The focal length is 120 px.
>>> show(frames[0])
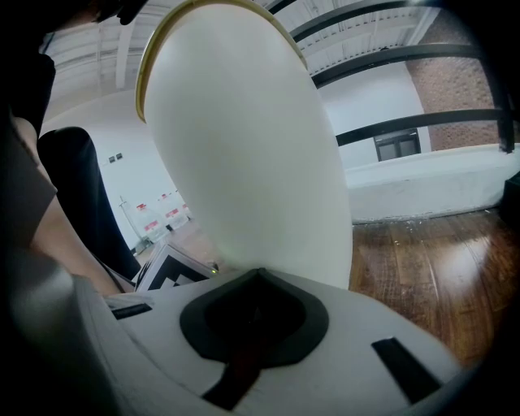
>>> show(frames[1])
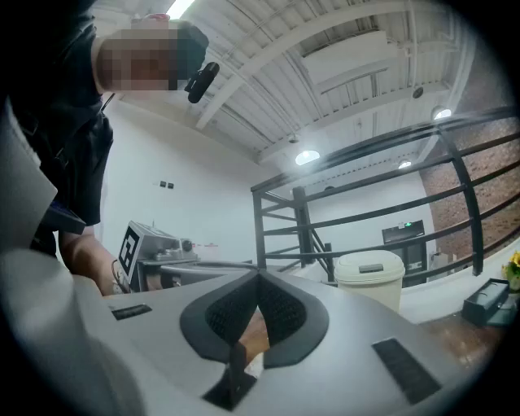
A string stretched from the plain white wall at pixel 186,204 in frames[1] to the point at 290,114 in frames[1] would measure 3107mm.
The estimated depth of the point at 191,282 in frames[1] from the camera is 96mm.
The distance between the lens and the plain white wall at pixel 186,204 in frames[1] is 1976mm.
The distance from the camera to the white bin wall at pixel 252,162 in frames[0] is 77mm.
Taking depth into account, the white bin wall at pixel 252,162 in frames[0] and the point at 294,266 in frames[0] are 96mm apart.
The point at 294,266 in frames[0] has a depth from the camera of 104mm.
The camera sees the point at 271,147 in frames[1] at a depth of 3608mm.
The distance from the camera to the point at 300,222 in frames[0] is 94mm.
